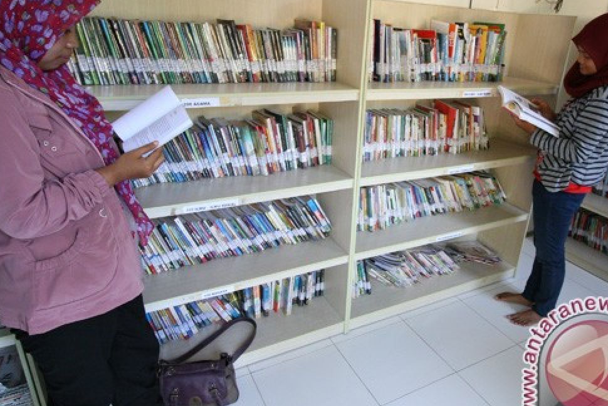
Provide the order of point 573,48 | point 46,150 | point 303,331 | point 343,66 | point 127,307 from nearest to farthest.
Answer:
point 46,150 < point 127,307 < point 343,66 < point 303,331 < point 573,48

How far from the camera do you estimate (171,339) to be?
212cm

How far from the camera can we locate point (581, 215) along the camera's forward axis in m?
3.29

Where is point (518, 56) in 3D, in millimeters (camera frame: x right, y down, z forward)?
(1381, -943, 2619)

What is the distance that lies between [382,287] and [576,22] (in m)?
2.31

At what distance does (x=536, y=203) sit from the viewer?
2.32 metres

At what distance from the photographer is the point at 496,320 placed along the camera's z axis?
8.33ft

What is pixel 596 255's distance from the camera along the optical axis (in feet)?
10.4

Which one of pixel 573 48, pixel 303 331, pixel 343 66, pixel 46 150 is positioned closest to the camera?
pixel 46 150

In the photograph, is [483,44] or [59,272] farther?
[483,44]

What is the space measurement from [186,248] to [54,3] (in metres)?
1.23

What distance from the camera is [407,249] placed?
113 inches

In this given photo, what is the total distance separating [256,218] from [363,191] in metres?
0.65

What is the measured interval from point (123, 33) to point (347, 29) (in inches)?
37.4

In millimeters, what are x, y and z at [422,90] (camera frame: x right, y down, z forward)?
(567, -539, 1938)

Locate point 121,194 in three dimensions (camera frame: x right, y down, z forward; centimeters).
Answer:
(-62, -3, 135)

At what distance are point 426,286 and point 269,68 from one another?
1.74m

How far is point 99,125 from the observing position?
3.86 feet

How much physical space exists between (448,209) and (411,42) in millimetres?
1127

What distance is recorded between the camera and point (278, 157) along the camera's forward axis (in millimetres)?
1976

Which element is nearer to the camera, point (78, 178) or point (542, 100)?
point (78, 178)

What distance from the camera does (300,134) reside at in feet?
6.52

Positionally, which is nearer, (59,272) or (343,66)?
(59,272)
